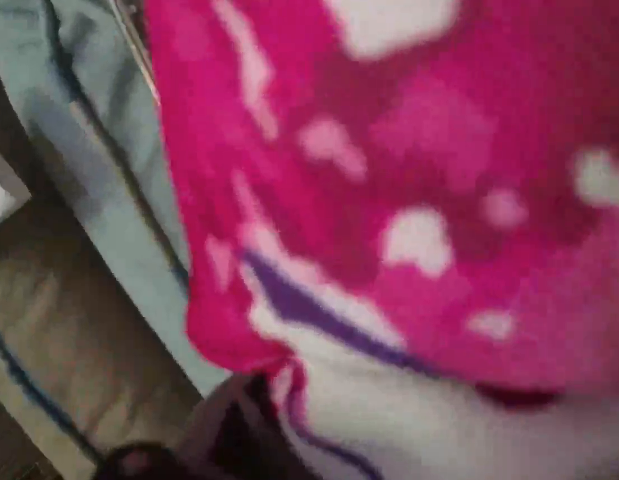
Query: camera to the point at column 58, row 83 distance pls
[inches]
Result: Roughly 8.7 inches from the viewpoint.
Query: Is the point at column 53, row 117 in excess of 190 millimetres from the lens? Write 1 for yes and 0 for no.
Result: 1
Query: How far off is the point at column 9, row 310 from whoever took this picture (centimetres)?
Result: About 26.0 centimetres.
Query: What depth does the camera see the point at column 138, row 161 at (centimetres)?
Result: Its depth is about 23.2 centimetres.
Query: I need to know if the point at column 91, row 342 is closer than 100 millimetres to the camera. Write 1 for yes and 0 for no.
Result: 0
